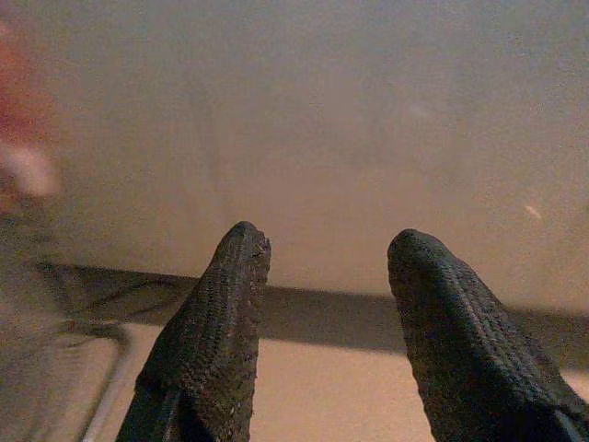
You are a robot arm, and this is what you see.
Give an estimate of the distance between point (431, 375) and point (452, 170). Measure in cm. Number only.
51.3
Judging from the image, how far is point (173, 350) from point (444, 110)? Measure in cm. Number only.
48.6
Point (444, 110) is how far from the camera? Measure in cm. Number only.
47.1
